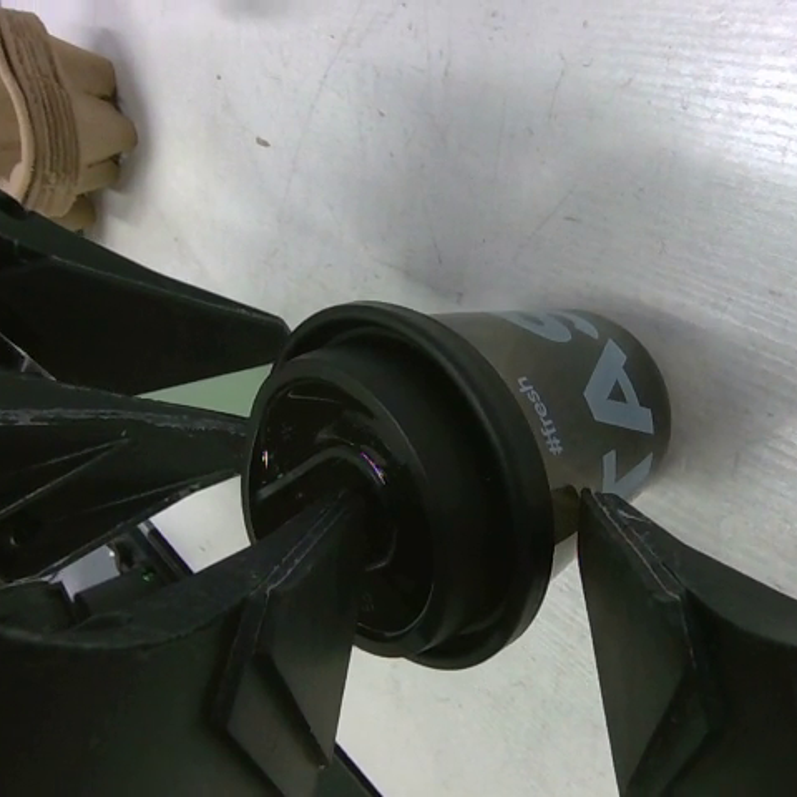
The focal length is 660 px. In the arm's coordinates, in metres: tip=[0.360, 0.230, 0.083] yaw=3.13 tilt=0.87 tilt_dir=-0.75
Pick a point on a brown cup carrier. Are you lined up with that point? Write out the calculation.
Brown cup carrier: pixel (39, 125)
Going straight down, the gripper lands at: (463, 478)
Error right in the image ≈ -0.349 m
Error up in the image ≈ 0.090 m
Image right, in the arm's axes = (cos(yaw), sin(yaw)) = (cos(3.13), sin(3.13)) = (-1.000, 0.012)
Image up, in the arm's axes = (-sin(yaw), cos(yaw)) = (-0.012, -1.000)
Move = error right × image right + error up × image up = -0.349 × (-1.000, 0.012) + 0.090 × (-0.012, -1.000) = (0.348, -0.094) m
Goal = tip + move = (0.360, 0.230) + (0.348, -0.094) = (0.708, 0.136) m
Length of the move = √(0.348² + (-0.094)²) = 0.360 m
Lined up (within 0.02 m)? 0.360 ≥ 0.02, so no
